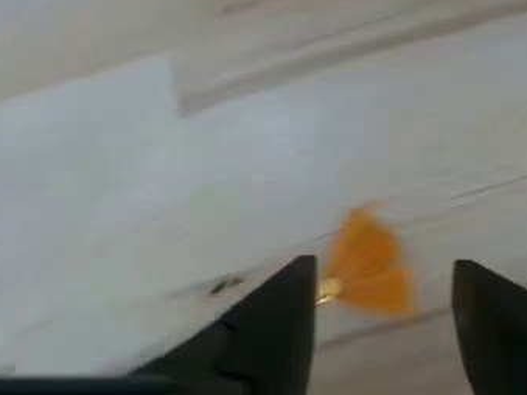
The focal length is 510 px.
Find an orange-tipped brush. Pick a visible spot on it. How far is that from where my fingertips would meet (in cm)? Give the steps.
Where the fingertips would meet: pixel (389, 279), depth: about 10.9 cm
Orange-tipped brush: pixel (367, 277), depth: about 14.9 cm
Forward = object depth - fingertip depth = 14.9 - 10.9 = 4.0 cm
Right of the fingertips: about -0.2 cm
Down from the fingertips: about 0.6 cm
Straight-line distance = sqrt(forward^2 + right^2 + down^2) = sqrt(4.0^2 + (-0.2)^2 + 0.6^2) = 4.0 cm
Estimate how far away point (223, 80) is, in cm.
15.3
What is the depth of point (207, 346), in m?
0.066
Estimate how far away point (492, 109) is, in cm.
14.8
